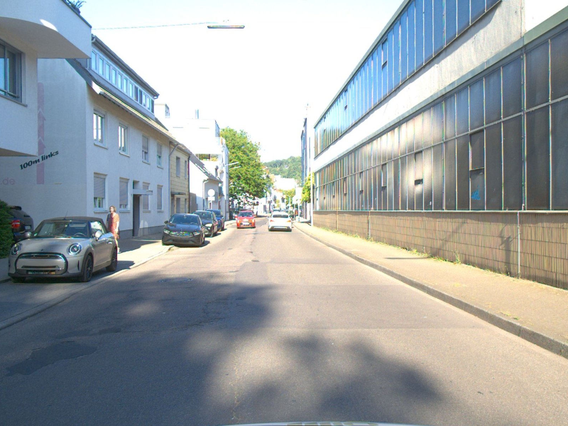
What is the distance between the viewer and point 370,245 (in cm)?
2391

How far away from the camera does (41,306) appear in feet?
33.5

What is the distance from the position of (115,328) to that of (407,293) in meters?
5.56

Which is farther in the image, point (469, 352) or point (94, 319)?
point (94, 319)

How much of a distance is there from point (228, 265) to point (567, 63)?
10.4 m

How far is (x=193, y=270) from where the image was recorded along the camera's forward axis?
1592 cm

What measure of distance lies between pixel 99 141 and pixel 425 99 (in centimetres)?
1488

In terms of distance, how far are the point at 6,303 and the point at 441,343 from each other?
794cm

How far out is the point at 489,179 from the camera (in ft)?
44.0

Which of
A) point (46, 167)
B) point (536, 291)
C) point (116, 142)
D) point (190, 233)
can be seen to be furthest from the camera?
point (116, 142)

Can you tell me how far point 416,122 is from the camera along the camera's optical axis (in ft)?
63.8

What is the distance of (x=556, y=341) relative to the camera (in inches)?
257

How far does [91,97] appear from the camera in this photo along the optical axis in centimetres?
2416

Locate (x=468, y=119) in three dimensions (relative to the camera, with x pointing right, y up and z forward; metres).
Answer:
(4.79, 2.32, 14.74)

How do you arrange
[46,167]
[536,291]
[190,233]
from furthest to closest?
[190,233] → [46,167] → [536,291]

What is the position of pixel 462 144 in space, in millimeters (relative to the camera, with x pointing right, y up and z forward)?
(4789, 1763, 15242)

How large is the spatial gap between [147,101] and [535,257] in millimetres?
29168

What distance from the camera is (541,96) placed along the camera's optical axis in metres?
10.9

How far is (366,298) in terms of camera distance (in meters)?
10.2

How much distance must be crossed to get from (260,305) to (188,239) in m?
16.2

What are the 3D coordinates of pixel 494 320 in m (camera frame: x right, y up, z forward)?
(3.03, -1.47, 8.18)

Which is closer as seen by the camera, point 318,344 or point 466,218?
point 318,344

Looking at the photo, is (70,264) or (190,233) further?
(190,233)
